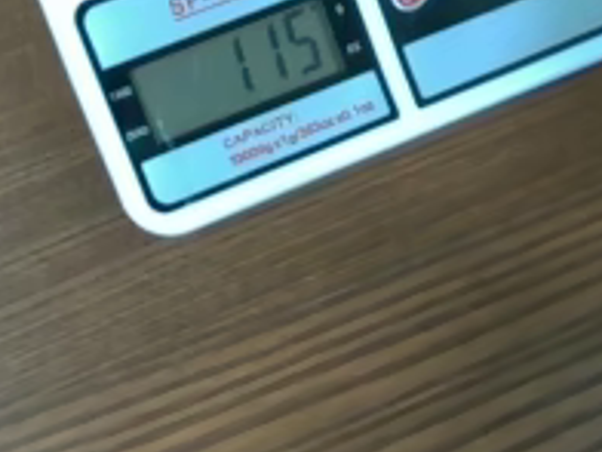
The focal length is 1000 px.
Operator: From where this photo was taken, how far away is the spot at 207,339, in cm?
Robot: 26.6 cm.
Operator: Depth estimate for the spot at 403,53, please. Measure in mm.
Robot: 255 mm.
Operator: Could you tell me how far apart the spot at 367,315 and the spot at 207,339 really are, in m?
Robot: 0.043 m.
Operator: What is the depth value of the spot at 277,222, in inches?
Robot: 10.6 in.
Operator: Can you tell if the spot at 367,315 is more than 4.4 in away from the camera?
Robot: Yes.
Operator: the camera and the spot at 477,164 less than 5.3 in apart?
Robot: No.
